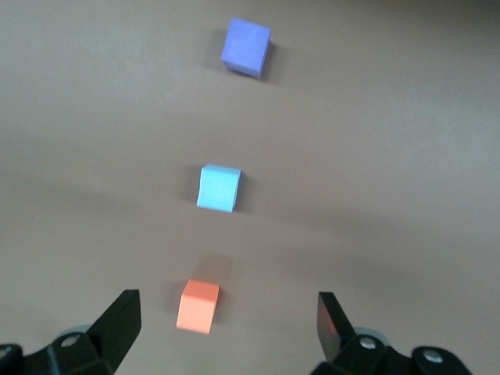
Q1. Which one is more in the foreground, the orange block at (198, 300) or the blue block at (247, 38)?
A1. The blue block is closest.

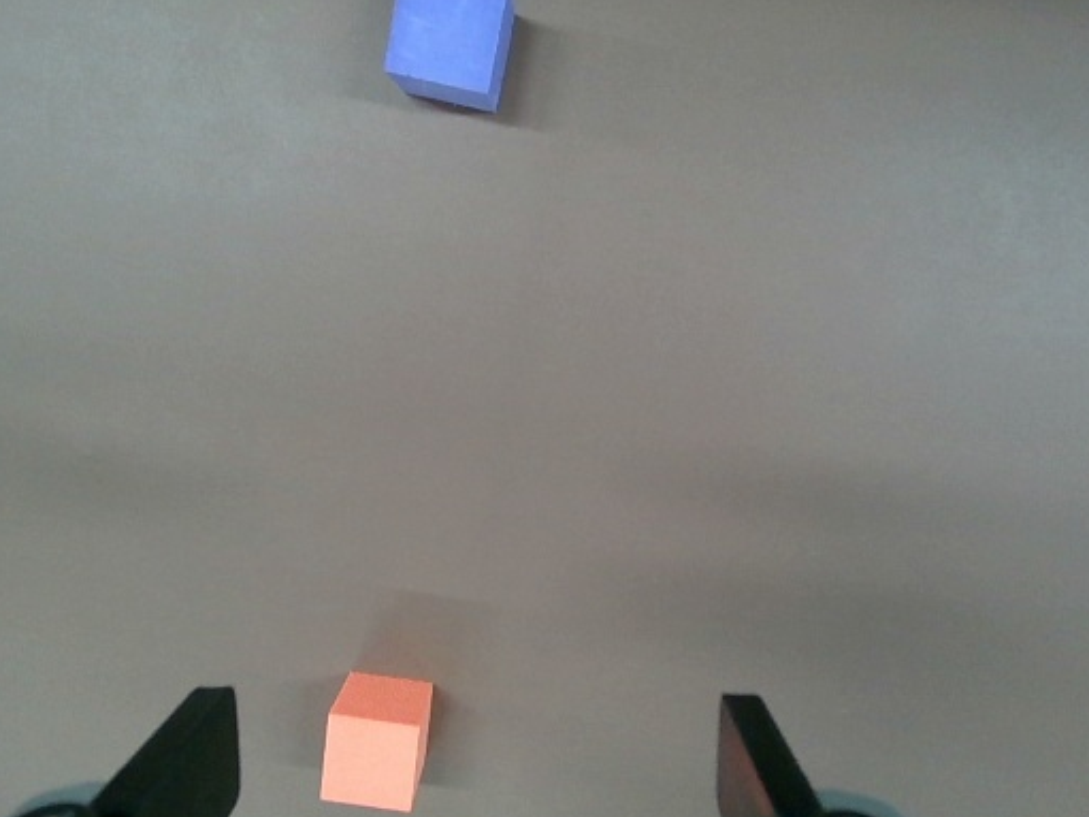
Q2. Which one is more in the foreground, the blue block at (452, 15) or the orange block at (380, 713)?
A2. The blue block is closest.

